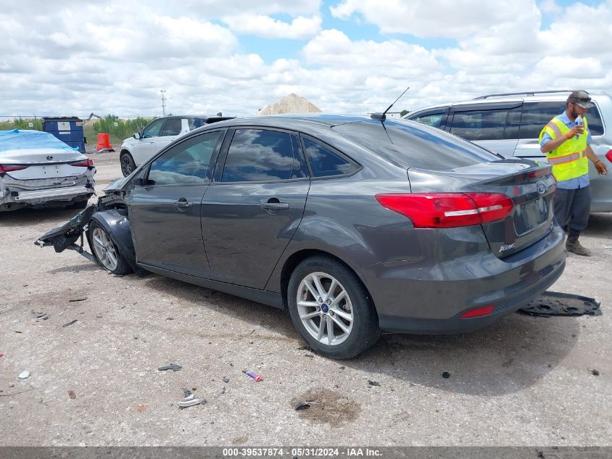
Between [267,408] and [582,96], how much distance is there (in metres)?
4.83

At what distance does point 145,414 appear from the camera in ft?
10.2

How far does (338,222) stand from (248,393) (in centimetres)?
122

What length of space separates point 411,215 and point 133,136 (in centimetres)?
1427

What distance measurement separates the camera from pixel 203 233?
4.38 meters

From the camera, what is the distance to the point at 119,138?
34.1 metres

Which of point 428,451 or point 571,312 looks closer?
point 428,451

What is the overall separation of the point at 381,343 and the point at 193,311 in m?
1.77

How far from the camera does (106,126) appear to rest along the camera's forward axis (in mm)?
34116

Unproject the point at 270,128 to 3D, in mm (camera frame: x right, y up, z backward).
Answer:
(-272, 780, -4066)

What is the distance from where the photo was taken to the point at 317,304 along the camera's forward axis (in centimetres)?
366

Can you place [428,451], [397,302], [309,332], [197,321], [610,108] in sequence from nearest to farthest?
[428,451], [397,302], [309,332], [197,321], [610,108]

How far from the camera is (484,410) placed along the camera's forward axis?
303cm

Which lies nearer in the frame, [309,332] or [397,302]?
[397,302]

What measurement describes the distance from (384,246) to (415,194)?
1.19ft

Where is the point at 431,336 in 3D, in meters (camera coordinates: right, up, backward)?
(0.97, -0.82, -4.04)

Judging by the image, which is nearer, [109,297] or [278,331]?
[278,331]

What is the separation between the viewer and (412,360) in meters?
3.65

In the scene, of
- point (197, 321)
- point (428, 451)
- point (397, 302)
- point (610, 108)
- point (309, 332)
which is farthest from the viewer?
point (610, 108)

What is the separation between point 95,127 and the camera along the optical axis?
34084mm

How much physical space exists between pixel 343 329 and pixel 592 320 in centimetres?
216

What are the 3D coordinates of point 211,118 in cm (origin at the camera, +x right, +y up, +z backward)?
(-215, 252, -1195)

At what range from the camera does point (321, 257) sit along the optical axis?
355 cm
